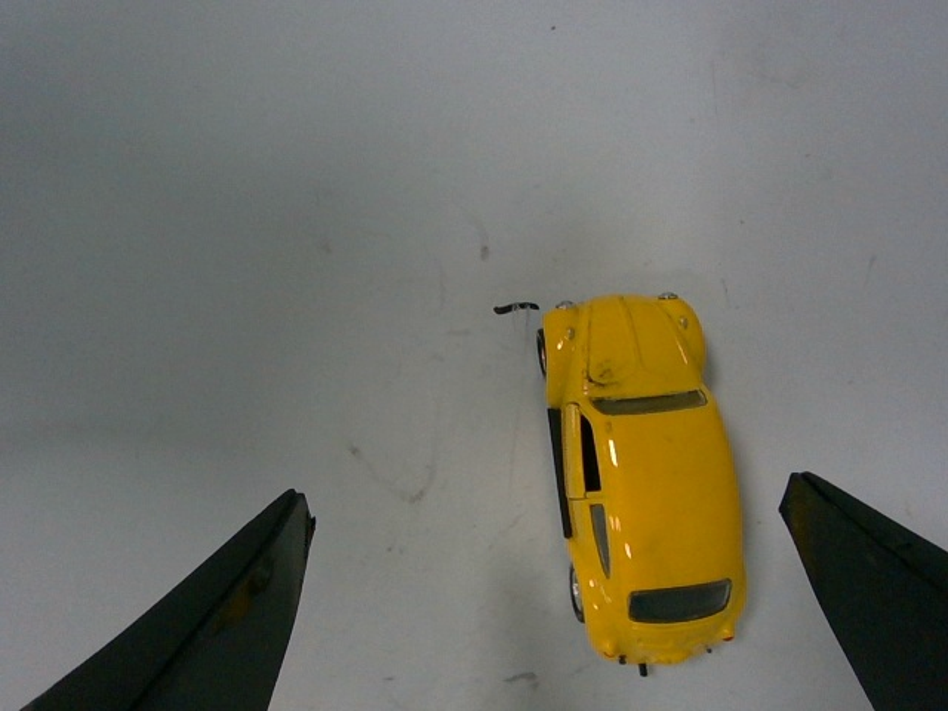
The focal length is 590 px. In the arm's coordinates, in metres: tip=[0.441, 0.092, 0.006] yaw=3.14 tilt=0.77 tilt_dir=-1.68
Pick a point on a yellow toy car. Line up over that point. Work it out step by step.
Yellow toy car: at (646, 482)
Going straight down, the gripper lands at: (470, 501)
Gap right in the image ~ 0.038 m
Gap up in the image ~ 0.004 m
Image right, in the arm's axes = (cos(yaw), sin(yaw)) = (cos(3.14), sin(3.14)) = (-1.000, 0.002)
Image up, in the arm's axes = (-sin(yaw), cos(yaw)) = (-0.002, -1.000)
Move = gap right * image right + gap up * image up = 0.038 * (-1.000, 0.002) + 0.004 * (-0.002, -1.000) = (-0.038, -0.004) m
New position = tip + move = (0.441, 0.092) + (-0.038, -0.004) = (0.403, 0.088) m
Length of the move = sqrt((-0.038)**2 + (-0.004)**2) = 0.038 m
Lined up already (within 0.02 m)? 0.038 >= 0.02, so no
